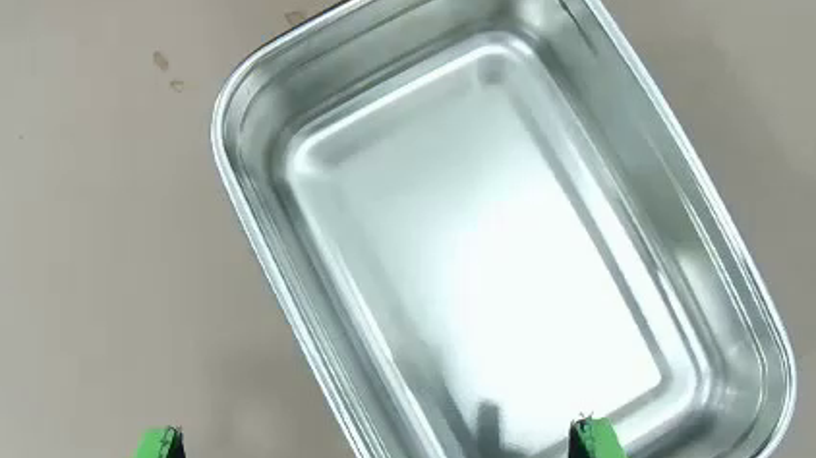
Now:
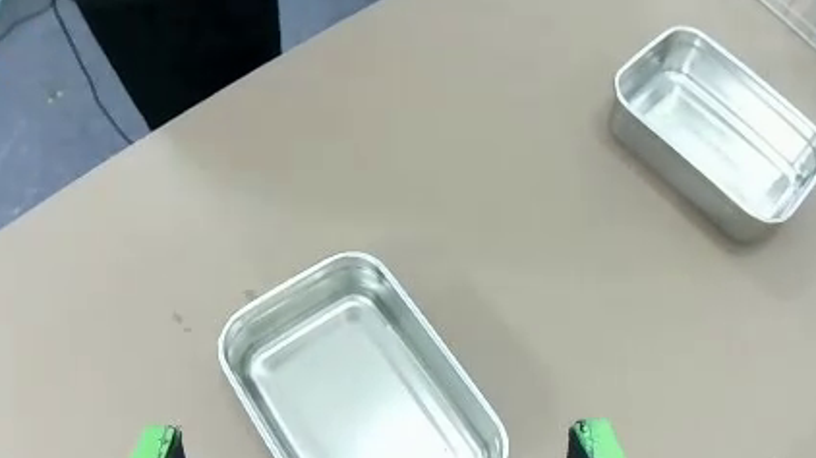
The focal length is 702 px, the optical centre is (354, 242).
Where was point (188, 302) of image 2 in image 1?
[183, 31]
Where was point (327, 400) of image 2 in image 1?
[430, 234]
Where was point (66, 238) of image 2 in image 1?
out of view
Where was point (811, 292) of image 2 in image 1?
out of view
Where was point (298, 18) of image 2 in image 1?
out of view
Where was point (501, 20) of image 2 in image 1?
out of view
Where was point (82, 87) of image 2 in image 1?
out of view
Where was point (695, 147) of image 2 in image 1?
out of view
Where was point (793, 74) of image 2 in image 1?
out of view
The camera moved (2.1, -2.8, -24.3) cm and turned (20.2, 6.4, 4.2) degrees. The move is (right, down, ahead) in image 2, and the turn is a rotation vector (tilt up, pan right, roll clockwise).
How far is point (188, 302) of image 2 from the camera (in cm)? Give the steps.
Same point in image 1: (183, 31)
Lens distortion: too large to triangulate
Depth by eye ≈ 52.1 cm
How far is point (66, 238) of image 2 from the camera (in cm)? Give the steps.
Same point in image 1: out of view, so can't triangulate
Depth by eye ≈ 55.2 cm
